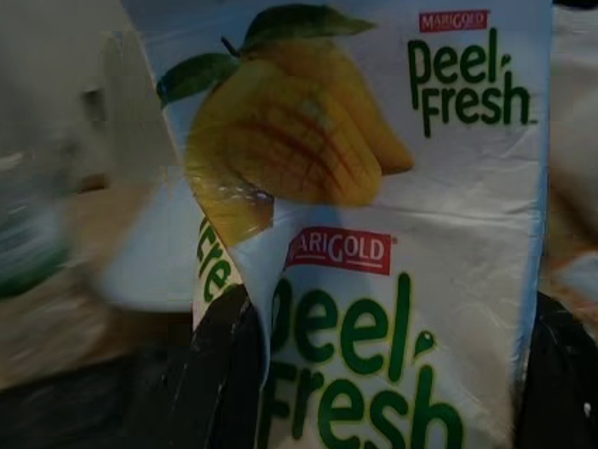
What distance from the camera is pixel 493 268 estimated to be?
86 mm

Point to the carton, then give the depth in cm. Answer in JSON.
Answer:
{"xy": [390, 289], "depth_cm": 9.3}

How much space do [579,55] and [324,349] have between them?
0.403 m

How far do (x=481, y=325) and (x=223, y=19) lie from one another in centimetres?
6.0

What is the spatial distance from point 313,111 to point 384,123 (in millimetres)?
11

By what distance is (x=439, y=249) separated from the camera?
3.52 inches

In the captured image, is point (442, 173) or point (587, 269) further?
point (587, 269)

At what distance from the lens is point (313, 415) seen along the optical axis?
96mm

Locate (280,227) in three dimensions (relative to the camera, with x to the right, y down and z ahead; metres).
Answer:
(-0.003, 0.000, 0.096)

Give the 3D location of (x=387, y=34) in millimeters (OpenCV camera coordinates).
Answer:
(13, -28, 83)

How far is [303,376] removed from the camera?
9.7 cm

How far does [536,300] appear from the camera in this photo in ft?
0.280

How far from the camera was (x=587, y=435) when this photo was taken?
0.220 ft

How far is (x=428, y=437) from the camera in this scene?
0.089 metres

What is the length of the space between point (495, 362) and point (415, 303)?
15mm

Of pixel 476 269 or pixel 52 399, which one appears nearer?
pixel 476 269

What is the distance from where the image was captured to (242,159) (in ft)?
0.308
